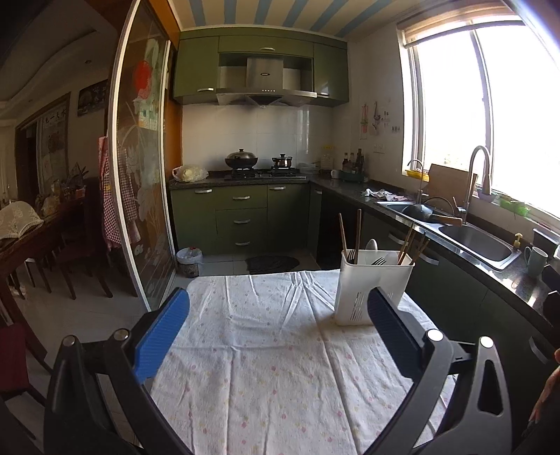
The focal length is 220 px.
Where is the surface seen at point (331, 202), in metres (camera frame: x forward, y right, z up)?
(1.569, 0.400, 0.207)

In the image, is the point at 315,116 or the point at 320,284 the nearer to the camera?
the point at 320,284

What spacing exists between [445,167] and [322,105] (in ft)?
5.500

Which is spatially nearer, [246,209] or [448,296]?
[448,296]

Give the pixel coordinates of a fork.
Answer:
[379,261]

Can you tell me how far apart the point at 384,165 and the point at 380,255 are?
158.0 cm

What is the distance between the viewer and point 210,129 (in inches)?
82.83

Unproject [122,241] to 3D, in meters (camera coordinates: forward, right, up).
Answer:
(0.929, -0.824, -0.061)

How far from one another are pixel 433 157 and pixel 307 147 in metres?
1.475

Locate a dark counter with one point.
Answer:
(500, 274)

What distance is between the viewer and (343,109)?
6.816 feet

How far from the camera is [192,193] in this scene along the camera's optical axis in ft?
5.851

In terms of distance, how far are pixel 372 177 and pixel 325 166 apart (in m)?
0.706

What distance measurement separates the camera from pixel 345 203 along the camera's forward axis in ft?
4.404

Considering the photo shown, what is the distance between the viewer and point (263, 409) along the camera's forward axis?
0.809ft

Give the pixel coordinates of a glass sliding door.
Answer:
[140,174]

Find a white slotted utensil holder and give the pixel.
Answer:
[370,284]

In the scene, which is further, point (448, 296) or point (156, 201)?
point (156, 201)

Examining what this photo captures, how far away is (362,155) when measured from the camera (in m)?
1.917

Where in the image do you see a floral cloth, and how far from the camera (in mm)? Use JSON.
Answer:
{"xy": [266, 364], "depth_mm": 336}

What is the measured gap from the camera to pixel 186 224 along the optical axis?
1.882m

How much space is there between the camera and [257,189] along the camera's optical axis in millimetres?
1898
